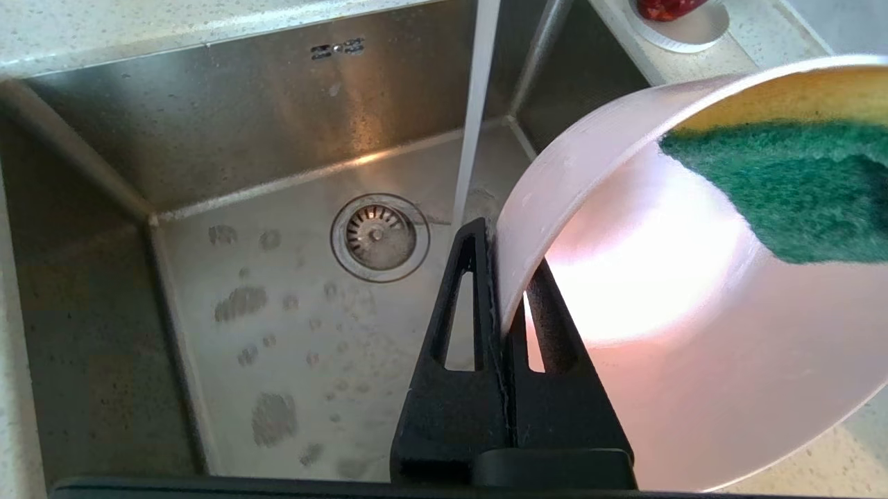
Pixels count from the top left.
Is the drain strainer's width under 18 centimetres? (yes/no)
yes
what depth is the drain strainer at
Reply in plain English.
Its depth is about 53.3 centimetres.
